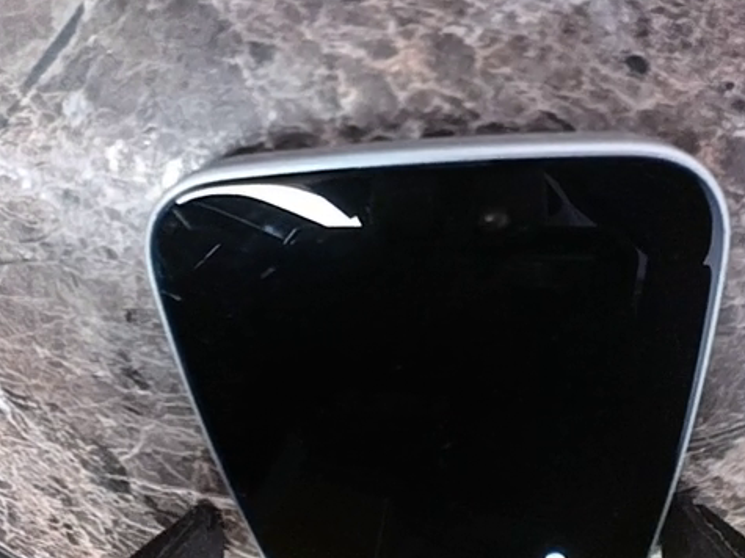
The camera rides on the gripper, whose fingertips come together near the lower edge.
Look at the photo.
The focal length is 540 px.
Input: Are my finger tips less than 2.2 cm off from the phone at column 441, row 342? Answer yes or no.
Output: No
